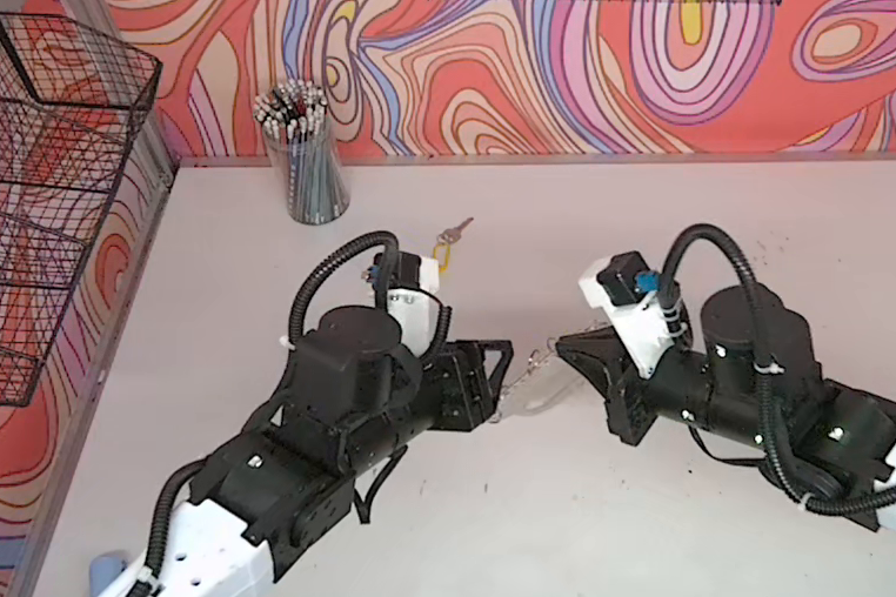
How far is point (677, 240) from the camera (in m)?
0.569
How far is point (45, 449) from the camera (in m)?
0.983
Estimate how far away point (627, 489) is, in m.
0.924
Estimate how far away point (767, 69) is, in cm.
118.5
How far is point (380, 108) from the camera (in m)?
1.211
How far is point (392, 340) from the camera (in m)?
0.581
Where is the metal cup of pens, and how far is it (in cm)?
(295, 118), 103.6 cm
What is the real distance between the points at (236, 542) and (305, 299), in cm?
15.0
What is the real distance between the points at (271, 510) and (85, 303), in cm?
67.5
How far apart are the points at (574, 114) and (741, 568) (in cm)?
64.6
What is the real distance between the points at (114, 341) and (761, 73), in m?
0.920
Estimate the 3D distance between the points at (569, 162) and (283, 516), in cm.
84.6
